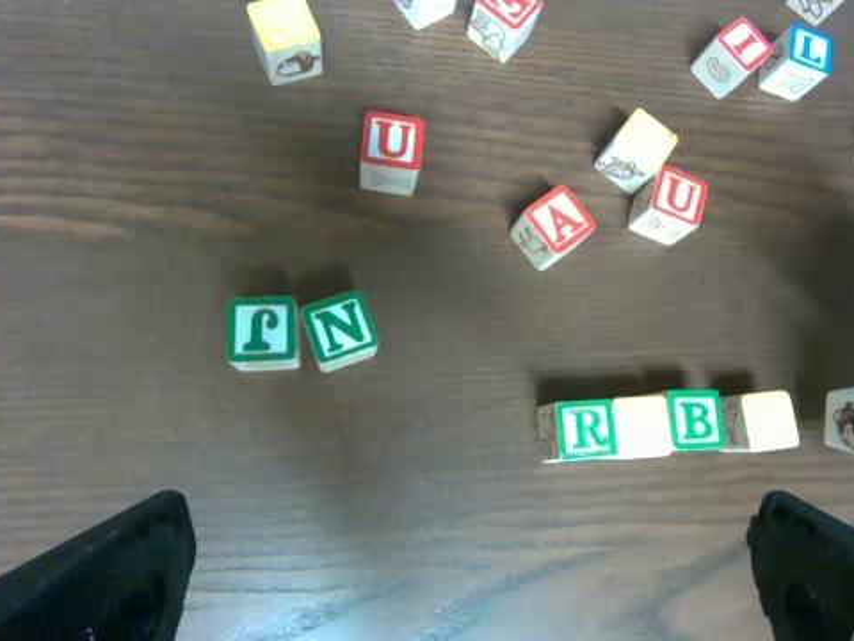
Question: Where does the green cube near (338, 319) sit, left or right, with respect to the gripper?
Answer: left

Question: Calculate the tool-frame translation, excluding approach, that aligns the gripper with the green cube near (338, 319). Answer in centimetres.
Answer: left 5.9, then down 4.5

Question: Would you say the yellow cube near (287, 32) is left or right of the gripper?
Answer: left

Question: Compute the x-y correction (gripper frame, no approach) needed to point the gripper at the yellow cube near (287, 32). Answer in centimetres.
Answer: left 9.2, then up 7.5

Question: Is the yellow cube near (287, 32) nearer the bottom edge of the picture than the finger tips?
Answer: no

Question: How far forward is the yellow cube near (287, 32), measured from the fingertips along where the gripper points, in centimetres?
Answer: 26.0

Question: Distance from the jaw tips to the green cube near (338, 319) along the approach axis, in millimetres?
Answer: 171

